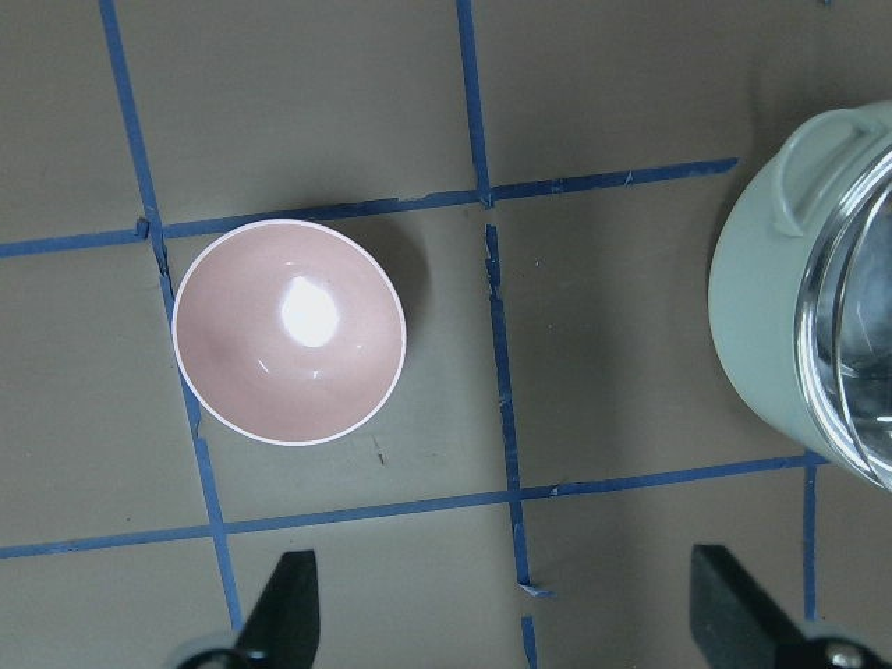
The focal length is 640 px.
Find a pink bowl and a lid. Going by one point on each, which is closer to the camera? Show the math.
Pink bowl: at (289, 321), depth ≈ 47.2 cm
Lid: at (841, 254), depth ≈ 35.0 cm
Compare the depths: 35.0 < 47.2
Closer to the camera: lid
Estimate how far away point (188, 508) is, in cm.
50.9
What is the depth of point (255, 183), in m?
0.459
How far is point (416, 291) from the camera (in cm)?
47.8
